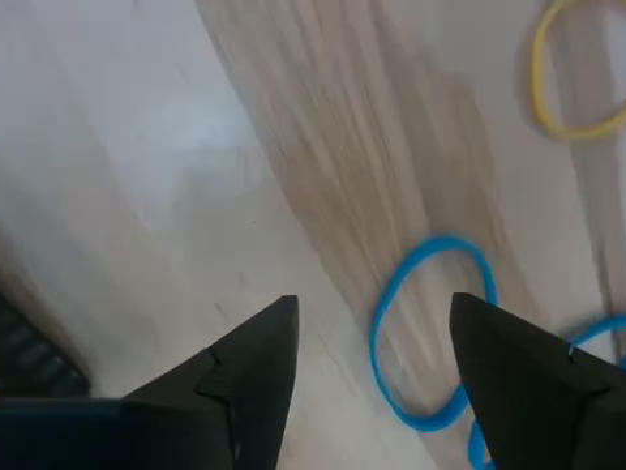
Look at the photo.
what is distance of the surface at (313, 312) to the camera
A rough figure will do. Tell me briefly.
Approximately 0.15m.
Where along the depth axis is the surface at (136, 297), counting from the camera? A rough figure will do. Answer in a sentence.
It's about 0.15m away.
From the surface at (416, 337), how far is the surface at (136, 297)? A rough figure will do. Tell me briefly.
About 0.10m.
Where along the depth axis is the surface at (172, 208), counting from the camera? A rough figure will do. Tell me briefly.
Roughly 0.14m.
Give the depth of the surface at (416, 337) relative to the camera. A rough figure will do. Tell me briefly.
Estimated at 0.15m.
Along the viewing direction, how far away is the surface at (573, 46)? A rough figure will do. Tell me briefly.
0.12m or so.
